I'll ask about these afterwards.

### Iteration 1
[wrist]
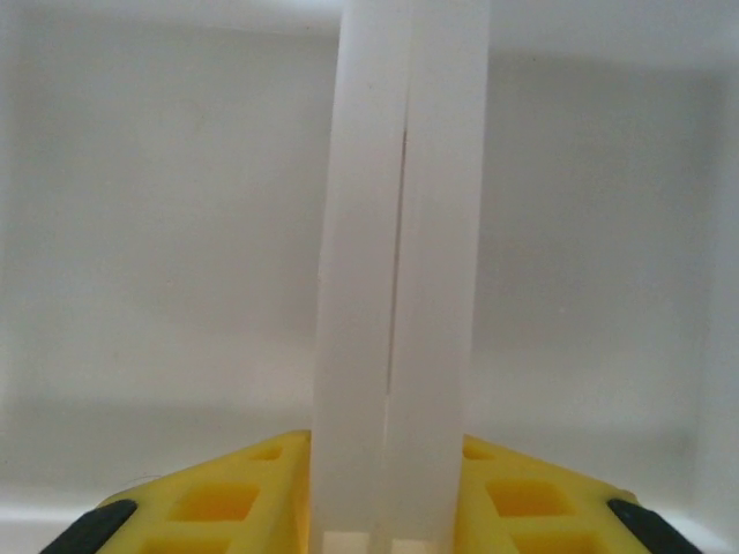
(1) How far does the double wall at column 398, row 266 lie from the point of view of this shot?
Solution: roughly 70 millimeters
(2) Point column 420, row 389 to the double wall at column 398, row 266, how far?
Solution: roughly 19 millimeters
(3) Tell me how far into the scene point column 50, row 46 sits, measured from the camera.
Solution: roughly 130 millimeters
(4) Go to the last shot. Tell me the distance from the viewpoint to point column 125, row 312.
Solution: roughly 136 millimeters

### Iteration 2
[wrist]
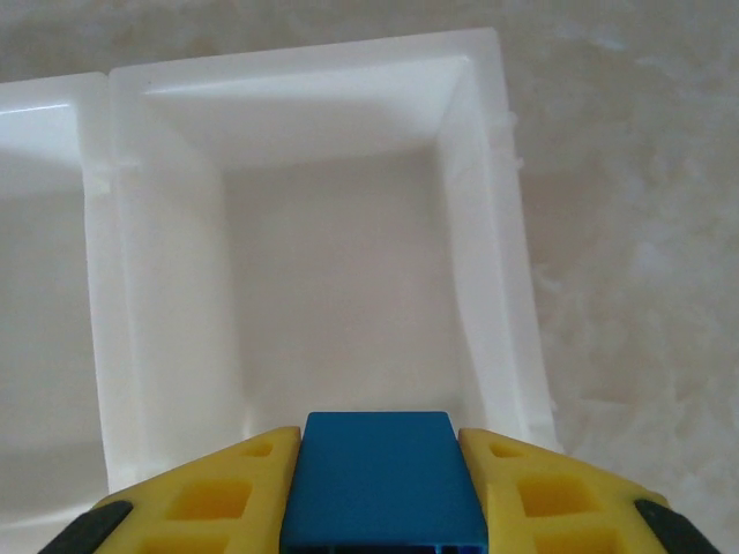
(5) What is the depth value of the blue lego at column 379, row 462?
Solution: roughly 74 millimeters
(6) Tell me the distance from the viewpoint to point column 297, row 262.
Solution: roughly 212 millimeters

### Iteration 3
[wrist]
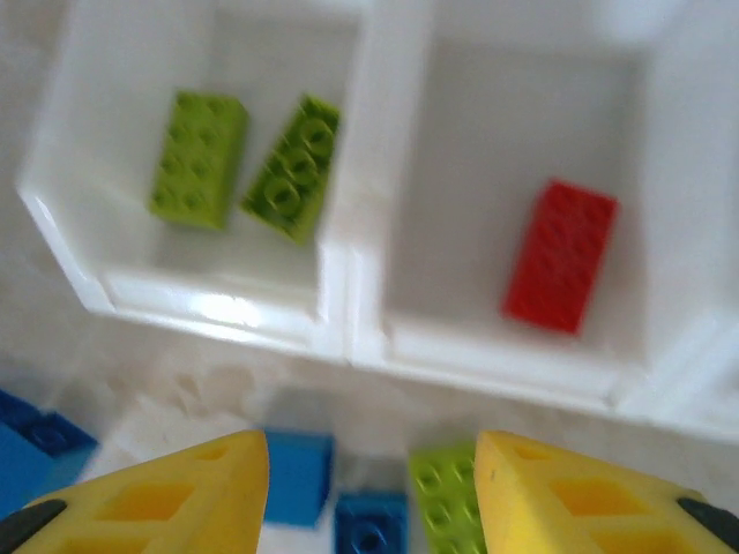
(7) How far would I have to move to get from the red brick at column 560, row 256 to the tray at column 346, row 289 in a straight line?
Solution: roughly 99 millimeters
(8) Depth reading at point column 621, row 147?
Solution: roughly 217 millimeters

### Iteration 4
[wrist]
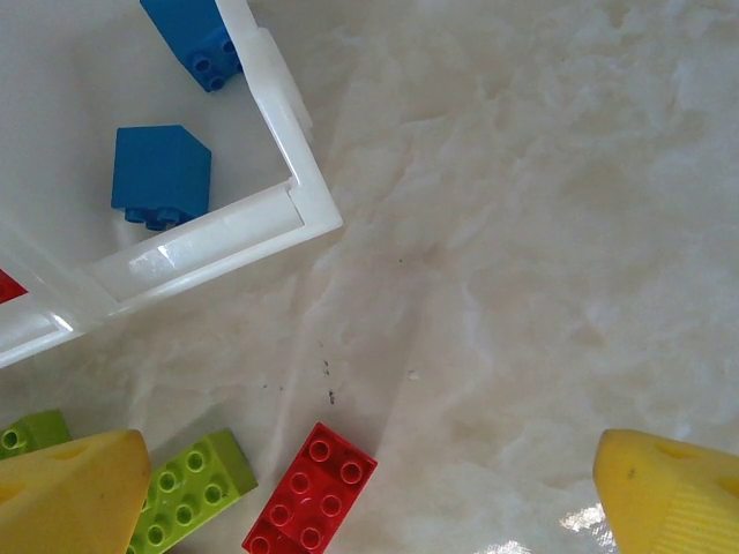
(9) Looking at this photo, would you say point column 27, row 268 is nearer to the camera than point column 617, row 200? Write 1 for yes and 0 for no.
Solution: 1
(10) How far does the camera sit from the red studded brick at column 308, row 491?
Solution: roughly 195 millimeters
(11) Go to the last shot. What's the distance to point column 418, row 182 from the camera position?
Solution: roughly 224 millimeters
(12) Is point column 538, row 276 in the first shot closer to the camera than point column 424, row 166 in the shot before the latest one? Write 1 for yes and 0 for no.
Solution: 1
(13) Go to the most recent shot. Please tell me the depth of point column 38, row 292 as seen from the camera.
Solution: roughly 187 millimeters
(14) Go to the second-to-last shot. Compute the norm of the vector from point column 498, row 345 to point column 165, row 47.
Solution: roughly 199 millimeters
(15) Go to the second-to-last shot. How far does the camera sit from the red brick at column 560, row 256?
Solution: roughly 197 millimeters
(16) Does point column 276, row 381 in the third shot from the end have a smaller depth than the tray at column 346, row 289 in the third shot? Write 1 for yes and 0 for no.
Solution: 0
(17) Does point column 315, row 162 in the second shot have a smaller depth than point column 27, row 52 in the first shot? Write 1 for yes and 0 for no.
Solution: 0
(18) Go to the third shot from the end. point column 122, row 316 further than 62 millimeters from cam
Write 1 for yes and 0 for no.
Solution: 1
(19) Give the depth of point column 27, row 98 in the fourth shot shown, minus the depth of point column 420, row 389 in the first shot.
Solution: 135 millimeters
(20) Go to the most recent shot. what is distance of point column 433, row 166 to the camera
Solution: roughly 224 millimeters
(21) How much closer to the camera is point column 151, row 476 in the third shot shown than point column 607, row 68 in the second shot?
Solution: 149 millimeters
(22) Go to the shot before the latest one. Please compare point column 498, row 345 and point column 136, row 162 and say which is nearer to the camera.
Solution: point column 498, row 345
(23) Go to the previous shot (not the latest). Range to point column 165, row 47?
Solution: roughly 209 millimeters
